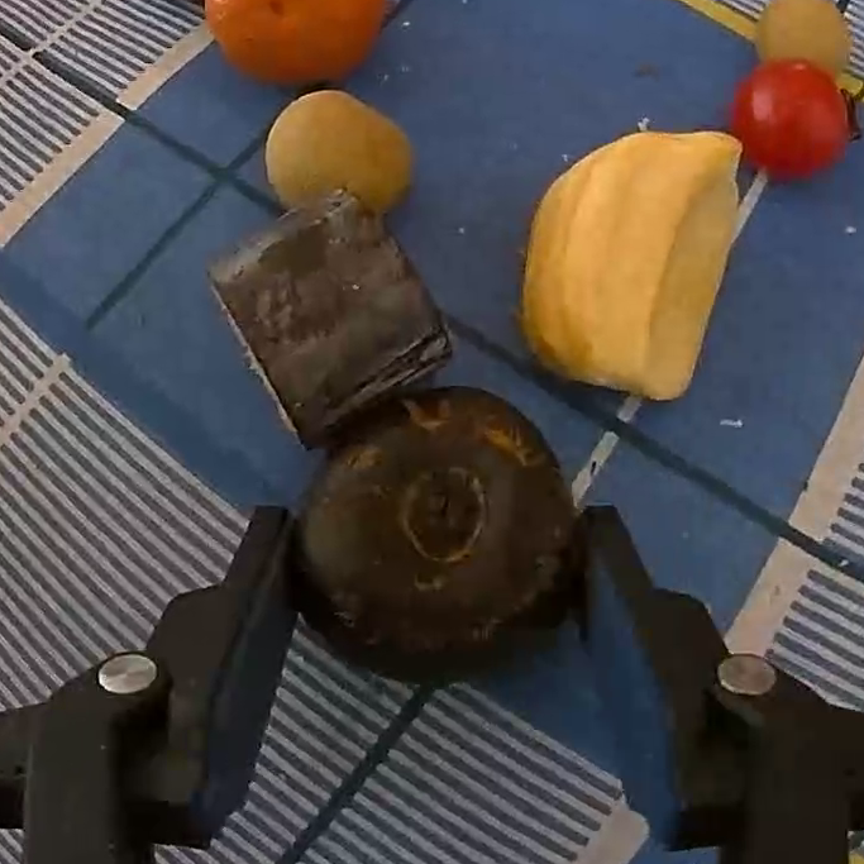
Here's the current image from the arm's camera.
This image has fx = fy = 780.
**Moving the red tomato at pixel [789, 119] only sideways to close the gap with the dark round fruit at pixel [439, 536], does it go right or left?**
left

**Sliding the tan ball at pixel [338, 151] toward the red tomato at pixel [789, 119]? Push it right or left, as the camera sees it?**
right

